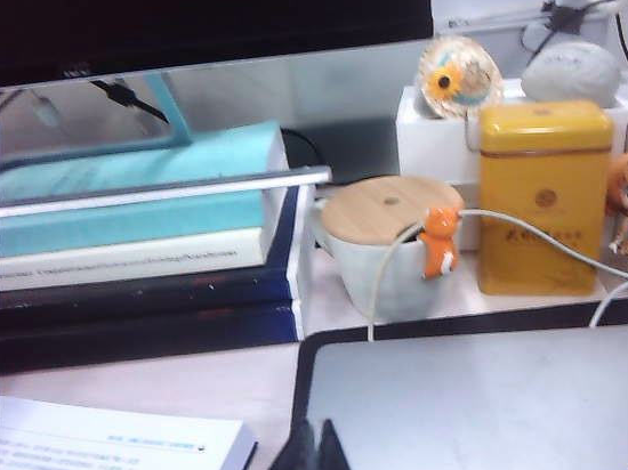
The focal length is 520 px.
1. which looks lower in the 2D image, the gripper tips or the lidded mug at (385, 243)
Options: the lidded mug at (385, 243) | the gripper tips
the gripper tips
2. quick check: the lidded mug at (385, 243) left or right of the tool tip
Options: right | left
right
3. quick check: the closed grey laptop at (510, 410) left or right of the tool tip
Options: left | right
right
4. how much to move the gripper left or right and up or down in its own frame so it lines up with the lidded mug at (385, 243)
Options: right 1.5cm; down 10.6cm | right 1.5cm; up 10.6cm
right 1.5cm; down 10.6cm
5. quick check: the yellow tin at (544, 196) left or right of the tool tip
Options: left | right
right
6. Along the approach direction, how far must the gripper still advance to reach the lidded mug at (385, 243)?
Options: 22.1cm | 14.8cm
22.1cm
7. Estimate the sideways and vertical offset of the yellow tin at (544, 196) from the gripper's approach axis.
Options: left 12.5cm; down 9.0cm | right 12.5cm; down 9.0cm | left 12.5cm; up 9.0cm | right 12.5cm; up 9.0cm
right 12.5cm; down 9.0cm
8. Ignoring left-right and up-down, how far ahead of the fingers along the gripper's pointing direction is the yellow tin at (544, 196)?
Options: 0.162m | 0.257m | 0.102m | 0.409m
0.257m
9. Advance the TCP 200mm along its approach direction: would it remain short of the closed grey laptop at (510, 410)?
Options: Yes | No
No
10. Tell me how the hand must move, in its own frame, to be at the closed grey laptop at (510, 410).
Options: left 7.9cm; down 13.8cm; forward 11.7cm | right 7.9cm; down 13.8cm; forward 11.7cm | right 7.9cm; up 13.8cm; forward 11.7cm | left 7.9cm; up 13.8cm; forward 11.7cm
right 7.9cm; down 13.8cm; forward 11.7cm
